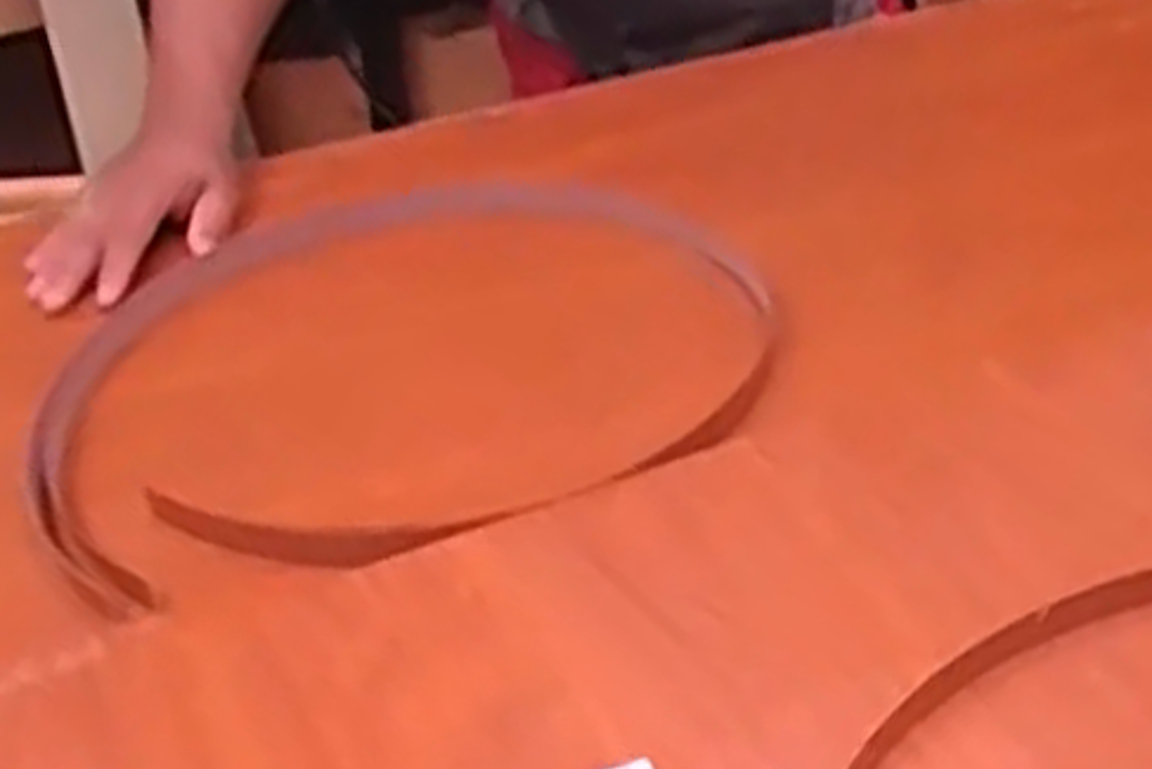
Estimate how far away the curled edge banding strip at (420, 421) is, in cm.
92.5
